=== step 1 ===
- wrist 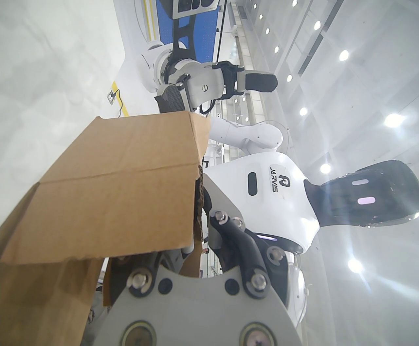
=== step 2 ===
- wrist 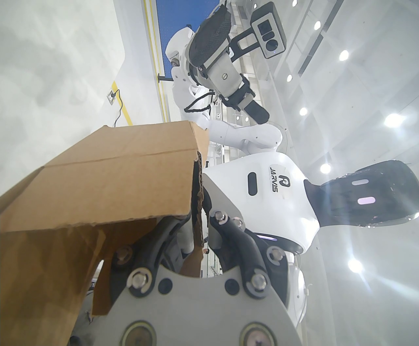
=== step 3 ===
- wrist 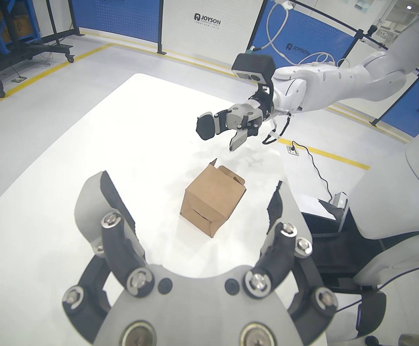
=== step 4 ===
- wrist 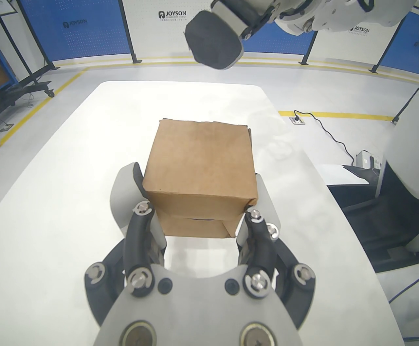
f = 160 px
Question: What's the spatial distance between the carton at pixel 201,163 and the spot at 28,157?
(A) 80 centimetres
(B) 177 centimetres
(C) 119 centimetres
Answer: B

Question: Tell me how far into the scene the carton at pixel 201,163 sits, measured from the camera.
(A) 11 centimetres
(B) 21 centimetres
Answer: A

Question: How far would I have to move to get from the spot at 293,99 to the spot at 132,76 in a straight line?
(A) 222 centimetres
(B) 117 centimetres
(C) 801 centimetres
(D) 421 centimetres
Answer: A

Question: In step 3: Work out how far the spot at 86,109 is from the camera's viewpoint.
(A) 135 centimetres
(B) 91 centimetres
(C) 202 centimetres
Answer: A

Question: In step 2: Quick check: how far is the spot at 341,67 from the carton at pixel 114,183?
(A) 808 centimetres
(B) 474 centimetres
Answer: B

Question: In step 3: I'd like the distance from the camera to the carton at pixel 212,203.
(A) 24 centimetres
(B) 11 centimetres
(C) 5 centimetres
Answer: A

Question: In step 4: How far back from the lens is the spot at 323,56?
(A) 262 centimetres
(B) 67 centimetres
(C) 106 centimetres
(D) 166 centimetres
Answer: A

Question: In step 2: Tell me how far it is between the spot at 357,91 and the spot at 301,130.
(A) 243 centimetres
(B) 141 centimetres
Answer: B

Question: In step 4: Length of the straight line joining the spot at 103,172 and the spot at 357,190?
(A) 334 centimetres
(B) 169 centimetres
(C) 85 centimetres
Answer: C

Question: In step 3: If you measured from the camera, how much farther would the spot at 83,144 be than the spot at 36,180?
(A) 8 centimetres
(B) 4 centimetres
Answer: A

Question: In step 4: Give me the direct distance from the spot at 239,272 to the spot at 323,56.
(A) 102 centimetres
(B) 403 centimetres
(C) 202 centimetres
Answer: B

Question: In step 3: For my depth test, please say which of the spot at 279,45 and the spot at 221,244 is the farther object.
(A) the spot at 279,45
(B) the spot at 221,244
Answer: A

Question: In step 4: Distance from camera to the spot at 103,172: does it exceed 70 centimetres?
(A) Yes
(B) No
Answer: B

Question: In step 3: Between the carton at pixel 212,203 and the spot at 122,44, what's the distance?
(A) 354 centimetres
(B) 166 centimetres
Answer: A

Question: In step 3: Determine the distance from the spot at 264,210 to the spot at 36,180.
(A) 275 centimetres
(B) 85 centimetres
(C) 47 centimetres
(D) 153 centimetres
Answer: C

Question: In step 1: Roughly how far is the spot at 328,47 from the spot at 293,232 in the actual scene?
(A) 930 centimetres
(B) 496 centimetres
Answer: B

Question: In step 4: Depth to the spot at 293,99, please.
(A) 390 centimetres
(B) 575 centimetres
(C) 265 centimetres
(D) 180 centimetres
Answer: D

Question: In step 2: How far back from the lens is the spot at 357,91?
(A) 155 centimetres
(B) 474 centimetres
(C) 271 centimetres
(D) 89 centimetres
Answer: C

